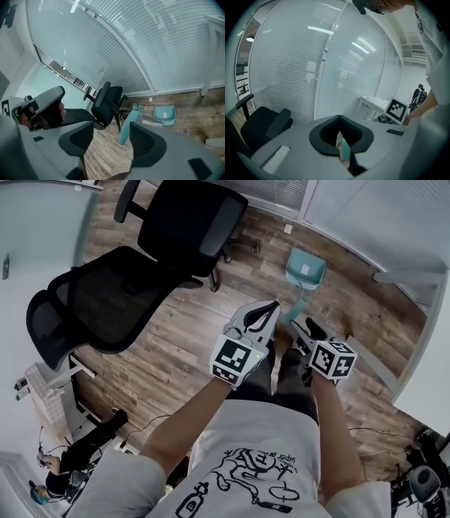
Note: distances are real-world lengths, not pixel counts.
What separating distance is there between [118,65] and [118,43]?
0.727 feet

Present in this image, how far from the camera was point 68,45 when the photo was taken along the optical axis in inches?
21.94

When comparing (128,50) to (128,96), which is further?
(128,96)

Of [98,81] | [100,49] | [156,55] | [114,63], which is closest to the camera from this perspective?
[156,55]

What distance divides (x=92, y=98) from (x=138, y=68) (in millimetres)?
812

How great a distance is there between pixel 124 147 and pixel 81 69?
1.313m

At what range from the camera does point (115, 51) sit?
0.495 metres

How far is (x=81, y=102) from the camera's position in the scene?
1.942 meters

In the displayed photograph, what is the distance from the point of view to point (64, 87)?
1683 mm

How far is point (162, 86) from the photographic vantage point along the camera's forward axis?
0.592 m

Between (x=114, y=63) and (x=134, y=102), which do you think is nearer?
(x=114, y=63)

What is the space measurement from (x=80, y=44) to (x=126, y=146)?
134.7 cm

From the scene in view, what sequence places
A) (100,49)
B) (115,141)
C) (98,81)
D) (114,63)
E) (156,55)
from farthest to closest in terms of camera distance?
(98,81), (115,141), (114,63), (100,49), (156,55)

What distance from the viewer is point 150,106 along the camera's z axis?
0.733m

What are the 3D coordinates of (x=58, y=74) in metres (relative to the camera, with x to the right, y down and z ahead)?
(-1.768, -0.517, 1.601)

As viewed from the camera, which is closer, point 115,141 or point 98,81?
point 115,141

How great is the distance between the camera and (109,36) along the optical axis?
0.392m

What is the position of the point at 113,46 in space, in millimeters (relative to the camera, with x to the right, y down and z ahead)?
(9, -370, 462)

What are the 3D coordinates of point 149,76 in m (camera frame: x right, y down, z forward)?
(0.377, -0.141, 0.566)

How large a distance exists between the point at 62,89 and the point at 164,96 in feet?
3.171

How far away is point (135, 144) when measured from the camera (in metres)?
0.065

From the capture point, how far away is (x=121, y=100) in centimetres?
102.1

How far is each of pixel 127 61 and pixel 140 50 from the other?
0.529ft
